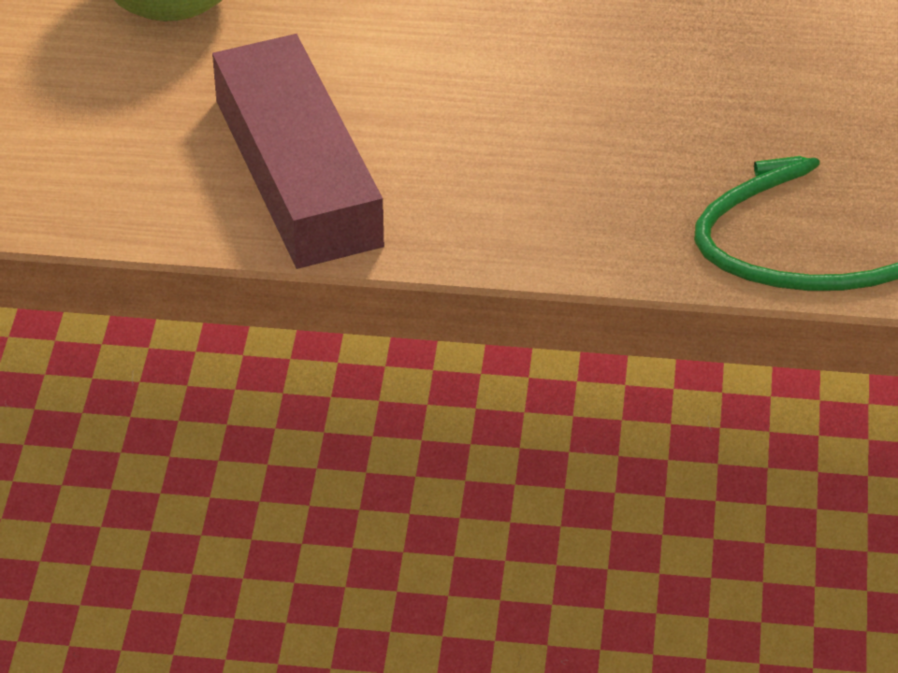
Point 775,184 lies at roughly 1048mm from the camera.
Looking through the camera, the block at 298,151 is about 1030mm away.
The camera sees point 572,620 at a depth of 1730mm.
Point 223,100 appears at a camera distance of 1074mm.
